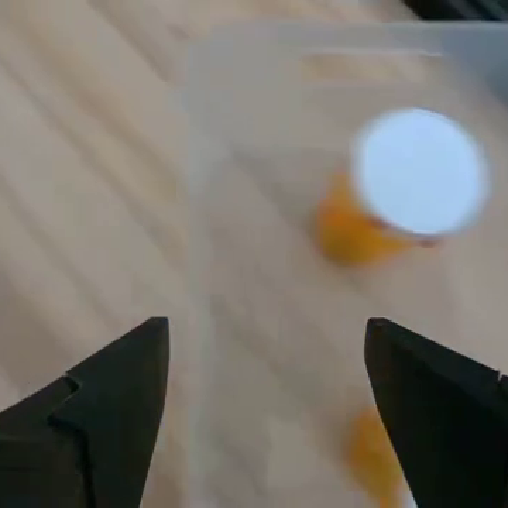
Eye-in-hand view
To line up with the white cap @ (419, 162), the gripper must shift right.
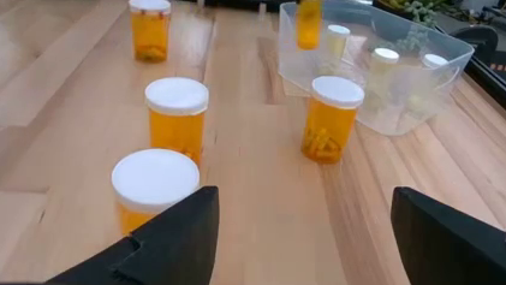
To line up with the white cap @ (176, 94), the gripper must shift left.
